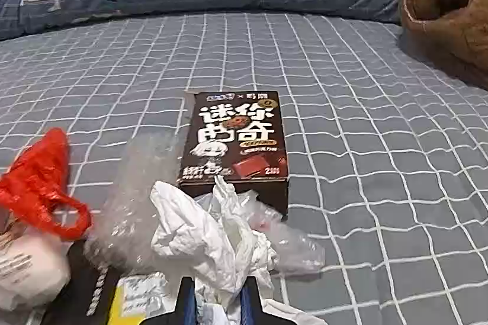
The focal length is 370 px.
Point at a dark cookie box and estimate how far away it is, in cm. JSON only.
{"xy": [236, 145], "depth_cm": 31.9}
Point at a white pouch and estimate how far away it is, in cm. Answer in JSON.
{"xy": [23, 270], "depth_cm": 23.9}
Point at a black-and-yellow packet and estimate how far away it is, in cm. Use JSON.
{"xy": [122, 313], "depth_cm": 23.9}
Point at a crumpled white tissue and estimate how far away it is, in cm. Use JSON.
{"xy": [206, 235], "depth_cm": 12.0}
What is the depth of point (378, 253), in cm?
28.4
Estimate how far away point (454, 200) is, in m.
0.325
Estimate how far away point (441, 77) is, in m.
0.547
